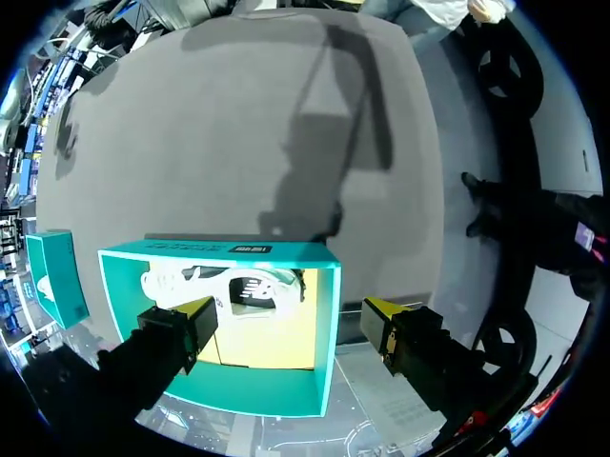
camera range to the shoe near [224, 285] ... 24.6 cm
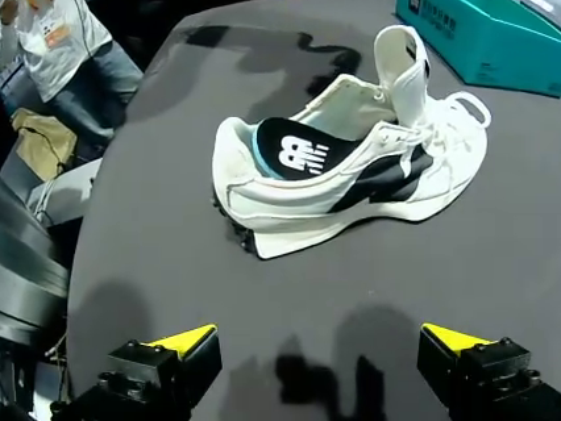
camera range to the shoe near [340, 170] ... 18.5 cm
